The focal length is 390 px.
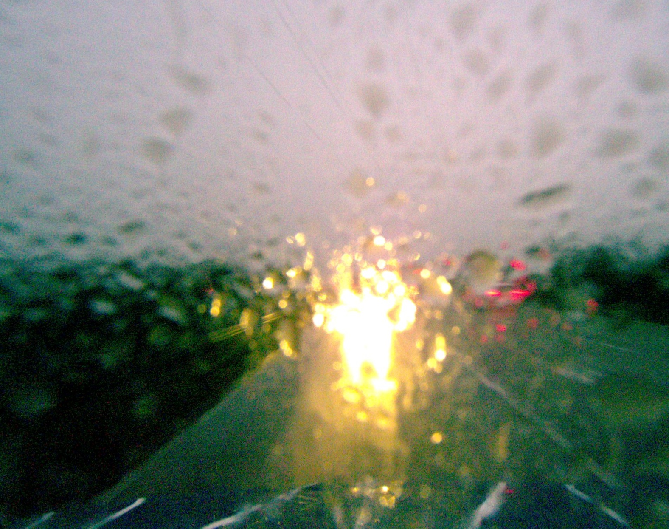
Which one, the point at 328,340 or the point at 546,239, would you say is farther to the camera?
the point at 546,239

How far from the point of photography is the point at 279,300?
29.3 metres

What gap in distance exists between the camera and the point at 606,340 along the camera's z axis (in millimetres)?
9339

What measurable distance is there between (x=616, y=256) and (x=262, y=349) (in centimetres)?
5879

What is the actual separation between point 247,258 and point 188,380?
20.0 metres

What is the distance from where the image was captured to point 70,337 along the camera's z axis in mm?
8371

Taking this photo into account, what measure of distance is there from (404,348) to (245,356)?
12.9 ft

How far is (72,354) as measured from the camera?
794 cm

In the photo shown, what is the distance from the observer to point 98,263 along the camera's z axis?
48.9m

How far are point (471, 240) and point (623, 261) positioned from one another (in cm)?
6045

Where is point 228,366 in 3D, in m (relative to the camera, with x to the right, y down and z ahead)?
(-2.25, 2.22, 8.48)

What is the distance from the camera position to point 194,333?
46.6ft

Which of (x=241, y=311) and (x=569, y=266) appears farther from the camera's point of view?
(x=569, y=266)

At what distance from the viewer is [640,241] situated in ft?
202

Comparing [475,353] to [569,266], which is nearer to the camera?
[475,353]

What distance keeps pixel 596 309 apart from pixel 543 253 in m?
44.9

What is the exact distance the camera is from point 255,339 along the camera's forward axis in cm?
1170

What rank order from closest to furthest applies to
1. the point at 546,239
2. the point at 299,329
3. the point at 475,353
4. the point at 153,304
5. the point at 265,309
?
the point at 475,353
the point at 153,304
the point at 299,329
the point at 265,309
the point at 546,239

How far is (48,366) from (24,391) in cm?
57

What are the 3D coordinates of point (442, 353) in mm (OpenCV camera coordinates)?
(2557, 2084, 8717)

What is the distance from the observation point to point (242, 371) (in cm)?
778

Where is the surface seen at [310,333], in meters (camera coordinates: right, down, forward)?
(-0.81, 2.51, 13.99)

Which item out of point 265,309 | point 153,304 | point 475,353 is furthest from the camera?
point 265,309
